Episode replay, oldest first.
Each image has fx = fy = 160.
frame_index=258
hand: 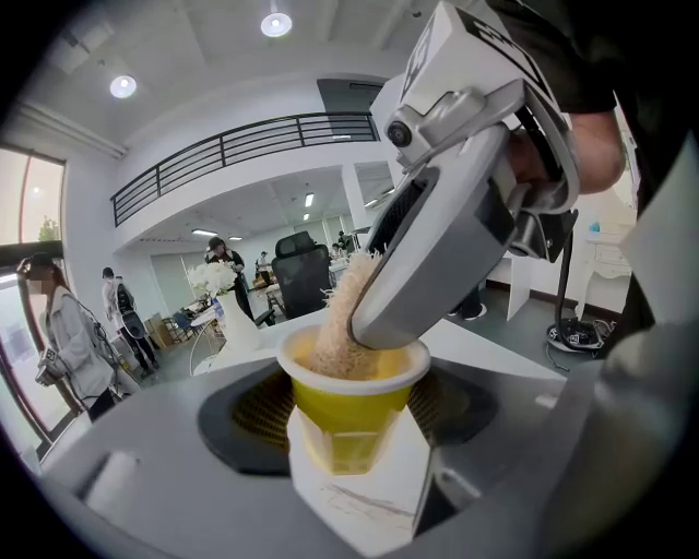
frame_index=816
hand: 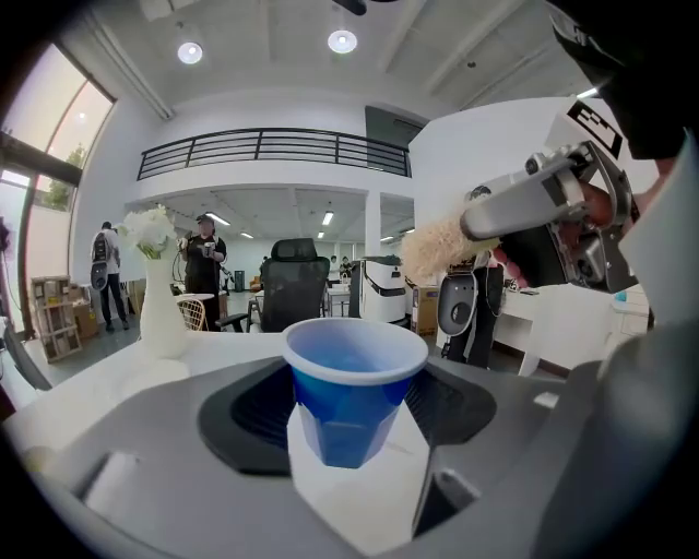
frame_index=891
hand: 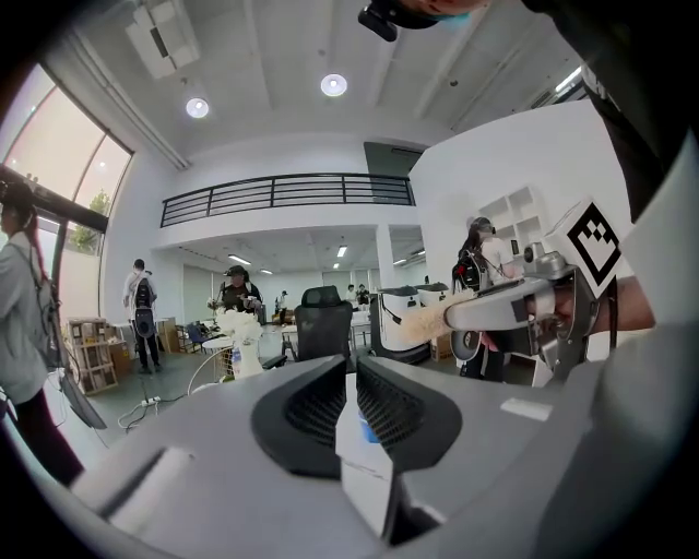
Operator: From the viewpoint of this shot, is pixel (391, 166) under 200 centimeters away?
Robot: No.
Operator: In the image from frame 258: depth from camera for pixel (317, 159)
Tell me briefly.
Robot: That's 251 centimeters.
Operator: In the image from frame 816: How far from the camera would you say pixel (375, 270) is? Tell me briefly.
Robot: Roughly 197 centimeters from the viewpoint.
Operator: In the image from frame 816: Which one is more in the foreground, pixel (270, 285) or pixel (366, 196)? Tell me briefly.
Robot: The closer one is pixel (270, 285).
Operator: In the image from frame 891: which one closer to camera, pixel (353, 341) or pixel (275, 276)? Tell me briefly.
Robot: Pixel (353, 341).
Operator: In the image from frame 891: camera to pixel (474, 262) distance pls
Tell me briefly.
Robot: The depth is 102 centimeters.
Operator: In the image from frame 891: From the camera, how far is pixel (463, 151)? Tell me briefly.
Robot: The camera is 175 centimeters from pixel (463, 151).
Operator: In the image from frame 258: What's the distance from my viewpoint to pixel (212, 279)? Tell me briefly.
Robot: I'd estimate 36 centimeters.
